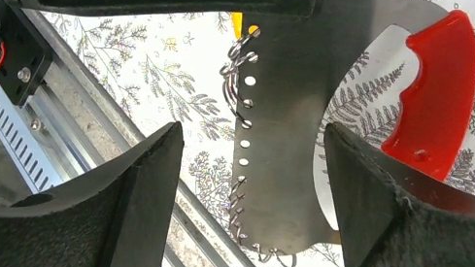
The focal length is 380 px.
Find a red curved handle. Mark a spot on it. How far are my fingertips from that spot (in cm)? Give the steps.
Where the fingertips would meet: at (254, 130), depth ≈ 14.9 cm
Red curved handle: at (425, 139), depth ≈ 14.6 cm
Ahead = object depth - fingertip depth = 14.6 - 14.9 = -0.3 cm
Right of the fingertips ≈ 6.6 cm
Down from the fingertips ≈ 0.3 cm
Straight-line distance = sqrt(ahead^2 + right^2 + down^2) = sqrt((-0.3)^2 + 6.6^2 + 0.3^2) = 6.6 cm
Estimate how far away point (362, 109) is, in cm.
23.1
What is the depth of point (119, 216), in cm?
8.3
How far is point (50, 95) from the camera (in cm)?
36.6
